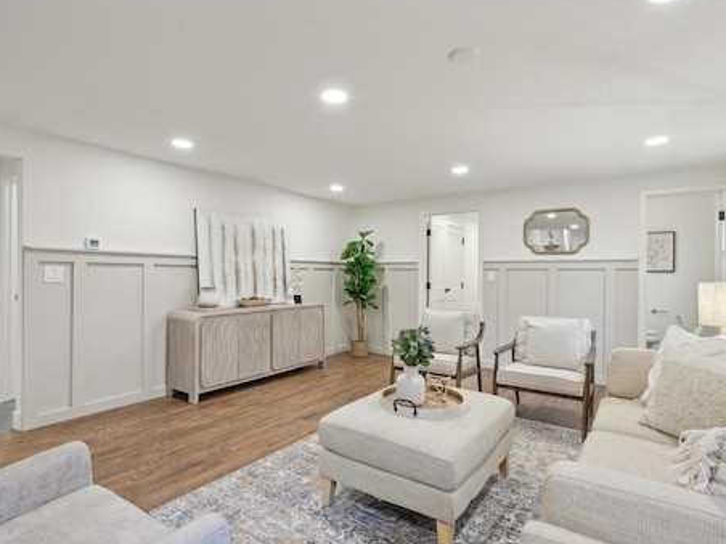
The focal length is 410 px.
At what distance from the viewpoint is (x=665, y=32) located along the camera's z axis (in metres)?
1.83

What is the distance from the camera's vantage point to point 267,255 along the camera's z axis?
198 inches

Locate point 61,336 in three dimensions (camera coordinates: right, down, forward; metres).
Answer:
(-2.46, 0.52, 3.30)

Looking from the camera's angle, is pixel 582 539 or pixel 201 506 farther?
pixel 201 506

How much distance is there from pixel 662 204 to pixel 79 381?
6890mm

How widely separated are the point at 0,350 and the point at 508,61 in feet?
15.7

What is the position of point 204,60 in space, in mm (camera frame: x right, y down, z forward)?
(-814, -1088, 2087)

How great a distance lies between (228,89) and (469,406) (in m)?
2.31

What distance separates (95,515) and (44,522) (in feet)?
0.46

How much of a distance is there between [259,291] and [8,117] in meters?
2.74

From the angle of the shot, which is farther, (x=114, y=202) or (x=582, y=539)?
(x=114, y=202)

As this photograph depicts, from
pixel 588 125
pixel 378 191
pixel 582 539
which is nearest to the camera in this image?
pixel 582 539

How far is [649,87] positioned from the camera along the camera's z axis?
7.79 ft

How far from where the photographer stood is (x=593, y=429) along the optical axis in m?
2.11

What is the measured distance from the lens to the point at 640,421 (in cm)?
204

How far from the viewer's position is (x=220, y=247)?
451cm

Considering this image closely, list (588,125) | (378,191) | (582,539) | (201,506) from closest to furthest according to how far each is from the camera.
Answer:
(582,539), (201,506), (588,125), (378,191)

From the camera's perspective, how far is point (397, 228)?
6135 millimetres

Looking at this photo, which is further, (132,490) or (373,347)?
(373,347)

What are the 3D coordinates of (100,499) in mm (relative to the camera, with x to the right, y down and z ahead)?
(-859, 745, 1325)

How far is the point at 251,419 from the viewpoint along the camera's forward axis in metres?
3.38

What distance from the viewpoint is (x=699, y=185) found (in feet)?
13.6

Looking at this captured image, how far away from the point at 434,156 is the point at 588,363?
6.98ft
